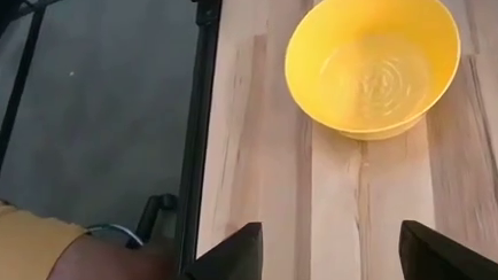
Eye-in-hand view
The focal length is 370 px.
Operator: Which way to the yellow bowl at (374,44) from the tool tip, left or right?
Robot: Right.
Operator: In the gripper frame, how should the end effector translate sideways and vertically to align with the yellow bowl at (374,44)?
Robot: Right 0.050 m, then up 0.048 m.
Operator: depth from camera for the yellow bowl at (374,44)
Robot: 0.304 m.
